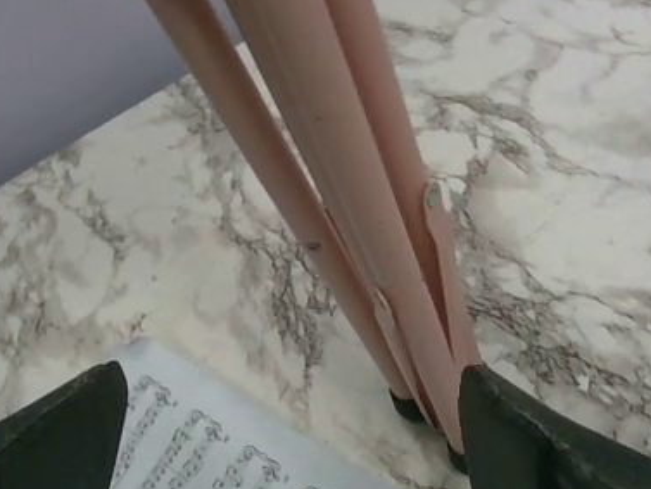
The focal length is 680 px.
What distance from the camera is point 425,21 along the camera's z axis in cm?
59.3

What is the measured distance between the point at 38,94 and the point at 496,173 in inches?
16.70

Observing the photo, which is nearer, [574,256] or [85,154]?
[574,256]

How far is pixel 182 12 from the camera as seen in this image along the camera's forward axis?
0.162 meters

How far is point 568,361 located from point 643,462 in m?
0.274

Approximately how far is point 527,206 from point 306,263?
0.472 ft

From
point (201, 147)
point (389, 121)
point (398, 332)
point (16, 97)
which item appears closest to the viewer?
point (389, 121)

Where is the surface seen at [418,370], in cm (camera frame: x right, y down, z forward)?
(3.6, 4.9, 26.1)

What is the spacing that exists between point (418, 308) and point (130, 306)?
0.961 ft

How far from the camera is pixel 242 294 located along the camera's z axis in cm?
44.1

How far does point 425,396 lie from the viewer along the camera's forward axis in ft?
0.933

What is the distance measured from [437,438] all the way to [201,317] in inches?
6.99

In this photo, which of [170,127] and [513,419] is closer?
[513,419]

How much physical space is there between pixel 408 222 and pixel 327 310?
207 millimetres

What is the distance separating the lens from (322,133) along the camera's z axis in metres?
0.164

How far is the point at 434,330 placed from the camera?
236mm

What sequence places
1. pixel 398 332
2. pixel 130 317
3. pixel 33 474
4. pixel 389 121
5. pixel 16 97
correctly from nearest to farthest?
pixel 33 474 → pixel 389 121 → pixel 398 332 → pixel 130 317 → pixel 16 97

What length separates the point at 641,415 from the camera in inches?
12.54

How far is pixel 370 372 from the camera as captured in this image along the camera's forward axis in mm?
376

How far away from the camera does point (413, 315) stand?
8.82 inches

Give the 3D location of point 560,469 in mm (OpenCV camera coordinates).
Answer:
(31, 29, 86)

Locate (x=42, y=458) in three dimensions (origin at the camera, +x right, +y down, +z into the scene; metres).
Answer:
(-0.044, 0.033, 0.101)

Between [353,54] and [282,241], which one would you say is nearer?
[353,54]
